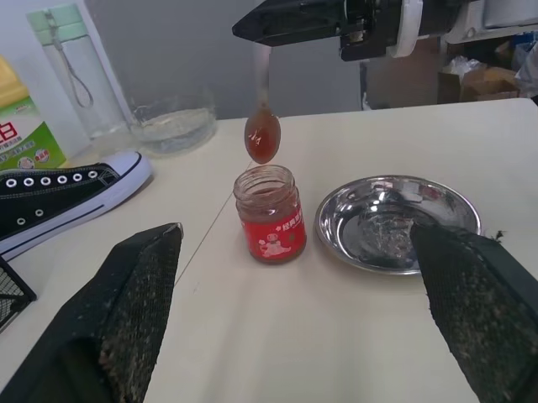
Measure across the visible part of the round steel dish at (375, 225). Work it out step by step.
Physical span ≈ 13.9 cm
Endpoints: (315, 225), (480, 225)
Span in pixels = 480 - 315 = 165 px
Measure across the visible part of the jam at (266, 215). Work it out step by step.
Physical span ≈ 5.3 cm
Endpoints: (241, 220), (300, 209)
Span in pixels = √((300 - 241)² + (220 - 209)²) = 60 px
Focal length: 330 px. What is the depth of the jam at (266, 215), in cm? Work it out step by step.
Distance = focal length · physical span / span in pixels = 330 · 5.3 / 60 = 29.1 cm
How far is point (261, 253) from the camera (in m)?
0.304
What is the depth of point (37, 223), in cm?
41.2
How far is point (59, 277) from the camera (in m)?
0.363
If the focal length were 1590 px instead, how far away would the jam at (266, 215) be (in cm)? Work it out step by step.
Distance = focal length · physical span / span in pixels = 1590 · 5.3 / 60 = 140.4 cm
